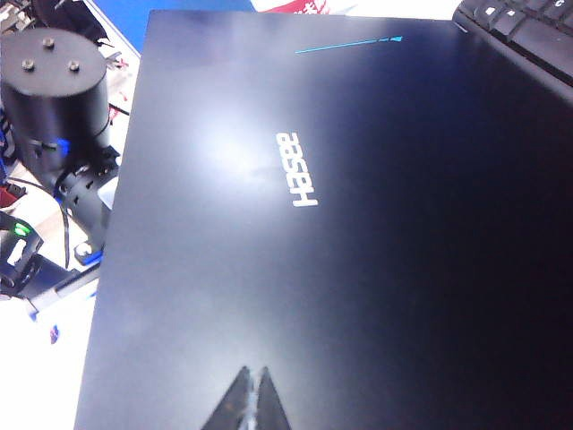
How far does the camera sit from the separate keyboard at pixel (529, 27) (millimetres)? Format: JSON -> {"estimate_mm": 285}
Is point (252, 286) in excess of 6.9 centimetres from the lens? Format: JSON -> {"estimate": true}
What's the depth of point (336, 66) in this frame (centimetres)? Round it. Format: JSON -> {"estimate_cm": 26}
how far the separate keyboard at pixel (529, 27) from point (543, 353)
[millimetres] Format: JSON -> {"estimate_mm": 243}
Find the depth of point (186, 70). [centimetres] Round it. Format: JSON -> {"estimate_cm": 23}
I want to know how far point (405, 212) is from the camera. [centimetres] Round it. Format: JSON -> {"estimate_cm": 18}
